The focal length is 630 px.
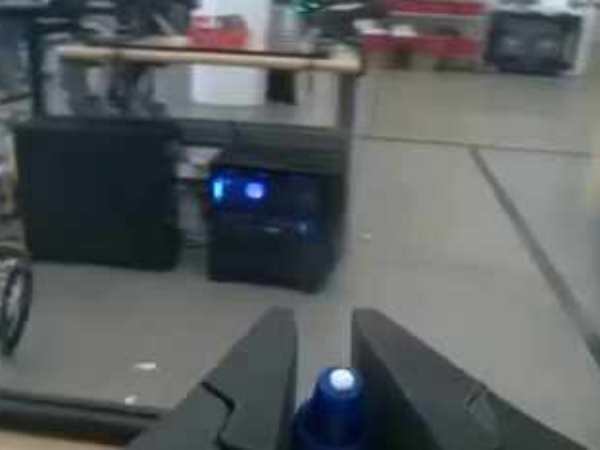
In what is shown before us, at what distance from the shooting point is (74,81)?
2.762m

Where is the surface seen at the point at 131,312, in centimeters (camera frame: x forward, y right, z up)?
(221.2, -60.4, -31.3)

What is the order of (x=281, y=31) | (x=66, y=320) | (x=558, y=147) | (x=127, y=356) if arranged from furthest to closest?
(x=558, y=147), (x=281, y=31), (x=66, y=320), (x=127, y=356)

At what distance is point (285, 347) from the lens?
0.087 m

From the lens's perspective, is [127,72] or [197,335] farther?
[127,72]

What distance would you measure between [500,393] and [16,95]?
2808 mm

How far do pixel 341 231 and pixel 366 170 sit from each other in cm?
152.2

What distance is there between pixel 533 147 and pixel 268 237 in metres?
3.015

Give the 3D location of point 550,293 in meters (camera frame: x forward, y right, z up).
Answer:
(2.563, 1.012, -0.276)

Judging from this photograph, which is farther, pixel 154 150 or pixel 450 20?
pixel 450 20

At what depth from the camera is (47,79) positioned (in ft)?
9.911

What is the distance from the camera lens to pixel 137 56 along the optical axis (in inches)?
105.31

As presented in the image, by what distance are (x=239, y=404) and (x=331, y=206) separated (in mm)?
2319

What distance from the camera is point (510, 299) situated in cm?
250.8

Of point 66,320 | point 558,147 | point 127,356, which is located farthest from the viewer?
point 558,147

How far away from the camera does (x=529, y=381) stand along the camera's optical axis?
1986 mm

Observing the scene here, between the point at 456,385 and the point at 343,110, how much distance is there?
2598mm

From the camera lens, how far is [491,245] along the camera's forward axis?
3.000 m

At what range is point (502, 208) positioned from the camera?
3469 mm

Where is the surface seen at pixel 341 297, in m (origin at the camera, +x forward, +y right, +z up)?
(2.443, 0.158, -0.281)

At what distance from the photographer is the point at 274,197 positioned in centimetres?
237.9

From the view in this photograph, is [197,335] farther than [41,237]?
No

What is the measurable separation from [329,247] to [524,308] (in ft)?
2.559
